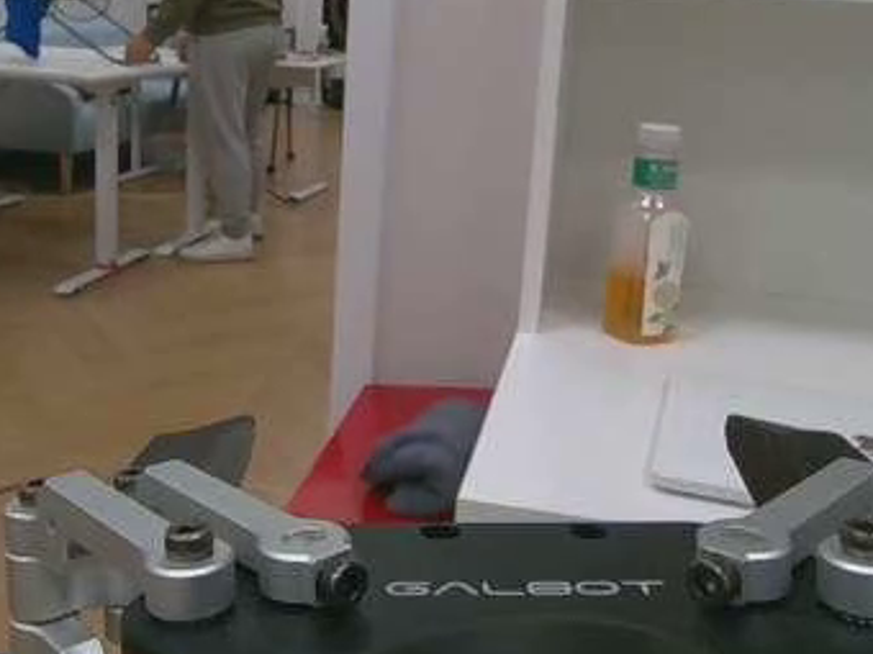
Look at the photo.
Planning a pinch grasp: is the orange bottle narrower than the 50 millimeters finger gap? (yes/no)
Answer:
No
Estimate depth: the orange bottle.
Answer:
~912 millimeters
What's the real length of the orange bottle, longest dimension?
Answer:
~203 millimeters
